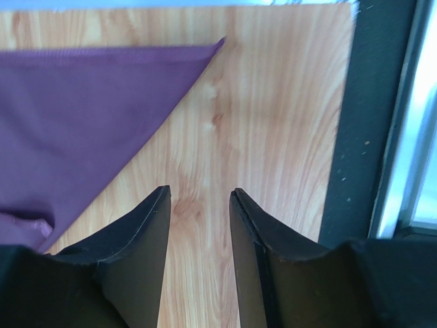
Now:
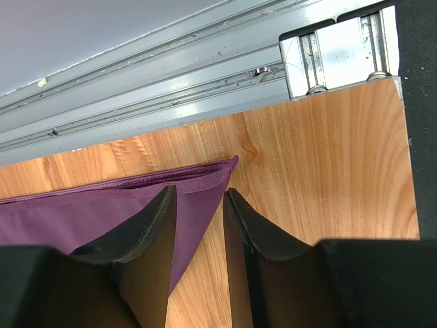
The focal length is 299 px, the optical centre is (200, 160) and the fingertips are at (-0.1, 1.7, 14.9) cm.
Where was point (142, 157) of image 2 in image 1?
[131, 31]
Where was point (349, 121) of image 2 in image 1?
[314, 30]
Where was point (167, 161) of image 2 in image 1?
[154, 38]
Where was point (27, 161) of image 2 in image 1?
out of view
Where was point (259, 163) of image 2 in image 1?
[237, 52]
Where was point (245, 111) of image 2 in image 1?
[238, 5]
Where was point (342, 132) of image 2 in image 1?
[306, 39]
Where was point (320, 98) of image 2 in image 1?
[298, 8]
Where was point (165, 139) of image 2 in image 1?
[158, 17]
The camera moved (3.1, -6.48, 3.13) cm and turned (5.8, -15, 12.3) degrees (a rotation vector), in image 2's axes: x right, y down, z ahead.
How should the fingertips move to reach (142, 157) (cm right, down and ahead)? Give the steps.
In image 1: (131, 31)
Lens distortion: small
Corrected for the turn = (131, 31) rotated by (-5.8, 15, -12.3) degrees = (190, 77)
Parallax in y = 77 - 157 = -80 px
Pixels from centre = 77 - 160 = -83 px
Depth = (focal length * move down - pixels from centre * move ahead) / parallax = (299 * (-6.48) - (-83) * 3.13) / (-80) = (-1937.52 - (-259.79)) / (-80) = -1677.73 / (-80) = 21.0 cm
Right of the camera = (x - centre x) * depth / focal length = (142 - 200) * 21.0 / 299 = -4.1 cm
Down from the camera = (y - centre y) * depth / focal length = (157 - 160) * 21.0 / 299 = -0.2 cm
From the fingertips = (right, down, depth) - fingertips = (-4.1, -0.2, 21.0) - (-0.1, 1.7, 14.9) = (-4.0, -1.9, 6.1) cm
Between the fingers? no
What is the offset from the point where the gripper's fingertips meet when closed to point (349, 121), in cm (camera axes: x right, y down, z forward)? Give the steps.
In image 1: (314, 30)
Lens distortion: small
Corrected for the turn = (314, 30) rotated by (-5.8, 15, -12.3) degrees = (375, 19)
Parallax in y = 19 - 121 = -102 px
Pixels from centre = 19 - 160 = -141 px
Depth = (focal length * move down - pixels from centre * move ahead) / parallax = (299 * (-6.48) - (-141) * 3.13) / (-102) = (-1937.52 - (-441.33)) / (-102) = -1496.19 / (-102) = 14.7 cm
Right of the camera = (x - centre x) * depth / focal length = (349 - 200) * 14.7 / 299 = 7.3 cm
Down from the camera = (y - centre y) * depth / focal length = (121 - 160) * 14.7 / 299 = -1.9 cm
From the fingertips = (right, down, depth) - fingertips = (7.3, -1.9, 14.7) - (-0.1, 1.7, 14.9) = (7.4, -3.6, -0.2) cm
Between the fingers? no
